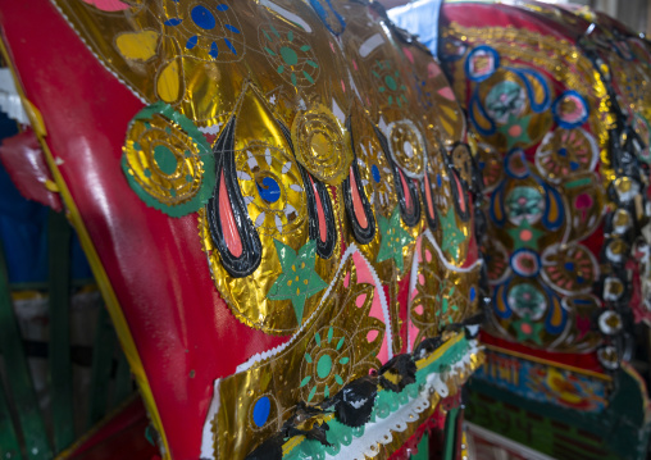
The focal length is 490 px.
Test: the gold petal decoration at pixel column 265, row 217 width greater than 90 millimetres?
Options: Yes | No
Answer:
Yes
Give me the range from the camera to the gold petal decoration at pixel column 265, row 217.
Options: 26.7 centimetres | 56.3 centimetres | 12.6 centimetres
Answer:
56.3 centimetres
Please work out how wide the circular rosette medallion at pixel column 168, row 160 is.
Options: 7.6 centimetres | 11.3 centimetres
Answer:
11.3 centimetres
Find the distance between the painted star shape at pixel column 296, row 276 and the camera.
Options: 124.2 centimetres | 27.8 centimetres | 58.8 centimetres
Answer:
58.8 centimetres
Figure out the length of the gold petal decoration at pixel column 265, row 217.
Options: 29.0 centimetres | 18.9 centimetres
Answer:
29.0 centimetres
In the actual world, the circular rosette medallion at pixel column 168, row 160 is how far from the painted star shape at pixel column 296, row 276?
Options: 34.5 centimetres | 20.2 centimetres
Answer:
20.2 centimetres
